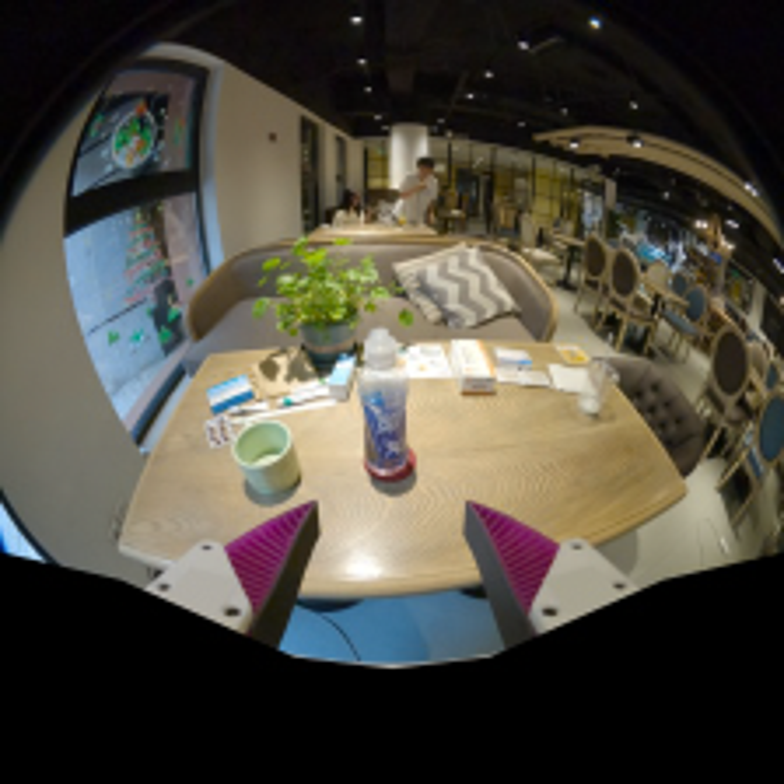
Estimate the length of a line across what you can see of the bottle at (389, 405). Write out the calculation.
Real span ≈ 5.5 cm
Edges: (363, 408), (405, 404)
Span in pixels = √((405 − 363)² + (408 − 404)²) = 42 px
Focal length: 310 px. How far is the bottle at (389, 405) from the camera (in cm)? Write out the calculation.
Depth = focal length × real span ÷ span in pixels = 310 × 5.5 ÷ 42 = 40.6 cm
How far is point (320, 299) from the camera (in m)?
0.629
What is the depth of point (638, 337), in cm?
245.3
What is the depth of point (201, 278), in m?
1.585
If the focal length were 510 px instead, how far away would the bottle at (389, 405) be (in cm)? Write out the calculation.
Depth = focal length × real span ÷ span in pixels = 510 × 5.5 ÷ 42 = 66.8 cm
